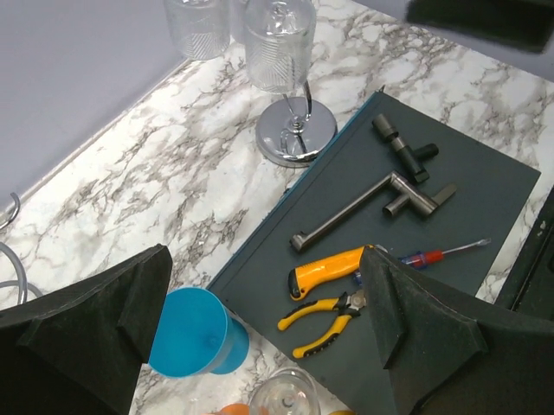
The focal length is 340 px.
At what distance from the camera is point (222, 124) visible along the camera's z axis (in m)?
0.64

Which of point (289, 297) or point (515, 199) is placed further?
point (515, 199)

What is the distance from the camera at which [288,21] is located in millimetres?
299

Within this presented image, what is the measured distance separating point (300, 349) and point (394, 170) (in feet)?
0.93

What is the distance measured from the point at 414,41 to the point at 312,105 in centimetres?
28.6

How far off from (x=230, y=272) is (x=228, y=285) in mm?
18

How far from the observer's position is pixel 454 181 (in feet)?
1.67

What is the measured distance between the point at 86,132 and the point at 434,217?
0.63 m

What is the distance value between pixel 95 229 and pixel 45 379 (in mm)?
548

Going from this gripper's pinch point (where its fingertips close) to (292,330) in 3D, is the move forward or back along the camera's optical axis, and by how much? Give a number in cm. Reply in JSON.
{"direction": "forward", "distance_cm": 28.1}

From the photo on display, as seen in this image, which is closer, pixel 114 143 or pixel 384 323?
pixel 384 323

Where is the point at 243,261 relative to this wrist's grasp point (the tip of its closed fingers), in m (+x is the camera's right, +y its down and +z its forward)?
(-0.044, 0.051, 0.325)

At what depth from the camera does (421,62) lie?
681mm

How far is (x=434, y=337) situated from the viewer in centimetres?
8.3

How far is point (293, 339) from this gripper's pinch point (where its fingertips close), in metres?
0.31

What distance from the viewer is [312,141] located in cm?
58.7

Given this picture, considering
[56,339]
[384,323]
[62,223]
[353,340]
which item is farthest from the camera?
[62,223]

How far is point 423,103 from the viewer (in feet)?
2.09

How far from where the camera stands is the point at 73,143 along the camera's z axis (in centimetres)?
62.7

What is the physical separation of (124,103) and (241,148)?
26.3 cm

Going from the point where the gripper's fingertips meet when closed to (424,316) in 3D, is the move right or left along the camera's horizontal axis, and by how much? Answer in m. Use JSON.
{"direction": "right", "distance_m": 0.044}

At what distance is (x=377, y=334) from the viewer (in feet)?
0.43

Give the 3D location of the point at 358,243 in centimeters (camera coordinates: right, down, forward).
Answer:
(11.1, 4.4, 47.6)

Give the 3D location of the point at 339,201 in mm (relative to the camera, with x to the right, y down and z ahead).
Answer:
(89, -16, 506)

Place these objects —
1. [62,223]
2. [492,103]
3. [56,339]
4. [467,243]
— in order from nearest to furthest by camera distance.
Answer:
1. [56,339]
2. [467,243]
3. [62,223]
4. [492,103]

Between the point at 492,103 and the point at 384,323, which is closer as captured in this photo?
the point at 384,323

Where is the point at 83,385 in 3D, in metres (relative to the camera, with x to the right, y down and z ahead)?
(-0.050, 0.044, 0.085)
